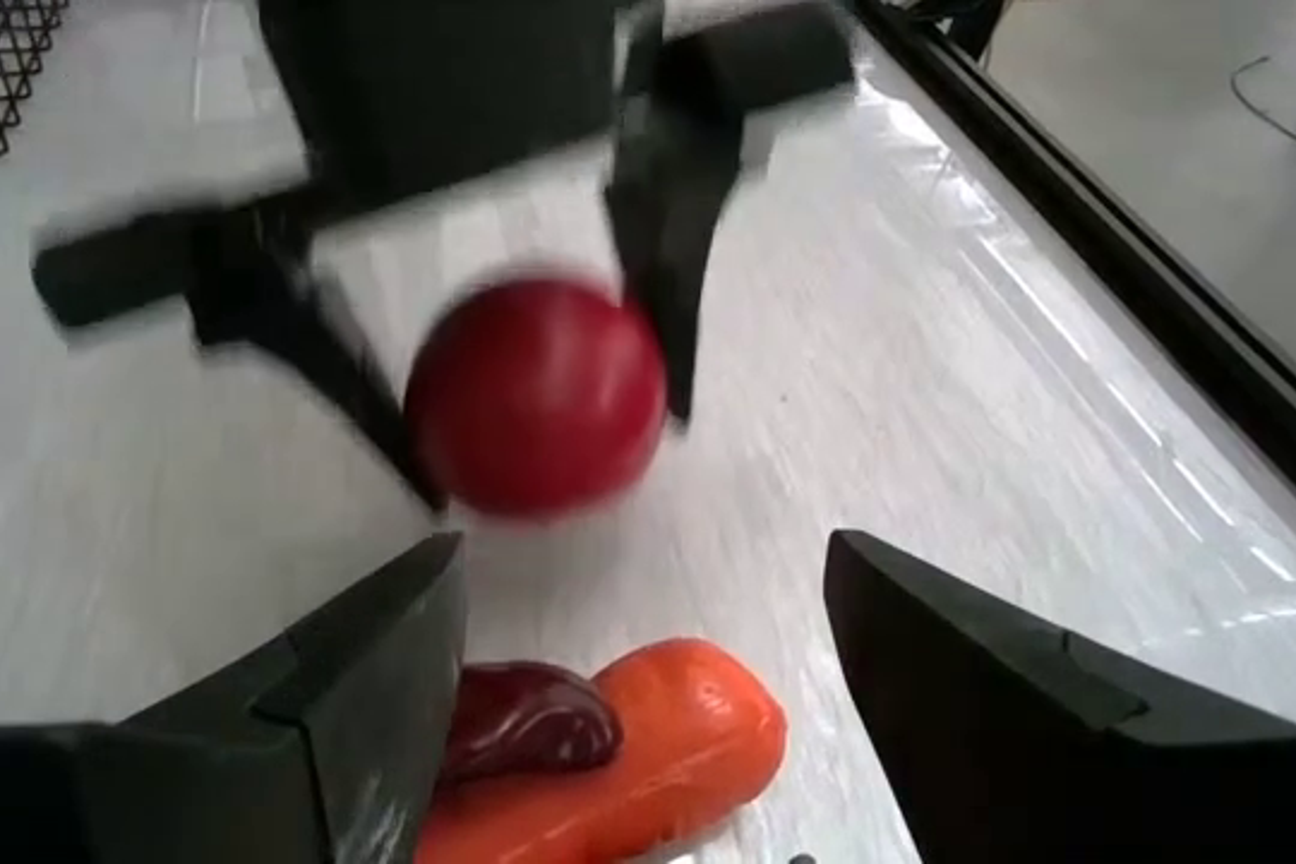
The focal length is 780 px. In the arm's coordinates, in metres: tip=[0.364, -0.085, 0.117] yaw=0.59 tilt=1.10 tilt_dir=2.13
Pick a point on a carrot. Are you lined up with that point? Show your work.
Carrot: at (702, 718)
Where the gripper would land, going straight down: (607, 762)
Offset right in the picture ≈ 0.022 m
Offset up in the picture ≈ 0.012 m
Picture right, in the arm's axes = (cos(yaw), sin(yaw)) = (cos(0.59), sin(0.59)) = (0.831, 0.556)
Picture up, in the arm's axes = (-sin(yaw), cos(yaw)) = (-0.556, 0.831)
Move = offset right × picture right + offset up × picture up = 0.022 × (0.831, 0.556) + 0.012 × (-0.556, 0.831) = (0.012, 0.022) m
New position = tip + move = (0.364, -0.085) + (0.012, 0.022) = (0.376, -0.063) m
Length of the move = √(0.012² + 0.022²) = 0.025 m
Lined up (within 0.02 m)? 0.025 ≥ 0.02, so no
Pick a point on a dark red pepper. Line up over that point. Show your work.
Dark red pepper: at (536, 723)
Where the gripper would land, going straight down: (607, 762)
Offset right in the picture ≈ -0.015 m
Offset up in the picture ≈ 0.004 m
Picture right, in the arm's axes = (cos(yaw), sin(yaw)) = (cos(0.59), sin(0.59)) = (0.831, 0.556)
Picture up, in the arm's axes = (-sin(yaw), cos(yaw)) = (-0.556, 0.831)
Move = offset right × picture right + offset up × picture up = -0.015 × (0.831, 0.556) + 0.004 × (-0.556, 0.831) = (-0.015, -0.005) m
New position = tip + move = (0.364, -0.085) + (-0.015, -0.005) = (0.349, -0.090) m
Length of the move = √((-0.015)² + (-0.005)²) = 0.016 m
Lined up to begin with (within 0.02 m)? 0.016 < 0.02, so yes
